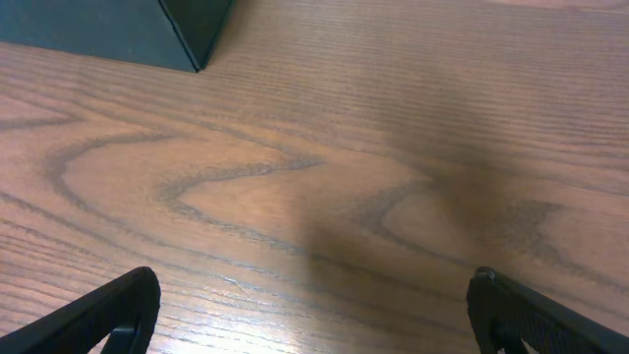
Camera distance of the spot at pixel 281,86? Tell me briefly.
About 25.3 cm from the camera.
How far into the scene is the spot at pixel 604,100, counting from the camera? Tell me briefly.
About 23.1 cm from the camera.
How far from the camera would you say the spot at pixel 165,279 is? Tell me briefly.
I'd estimate 20.1 cm.
From where this photo was taken, how far away is the spot at pixel 300,206? Tell me briefly.
Maybe 21.4 cm.
Estimate, in the real 3D scene, the distance from the spot at pixel 604,100 to the spot at pixel 441,231. Tell me briefly.
approx 16.2 cm
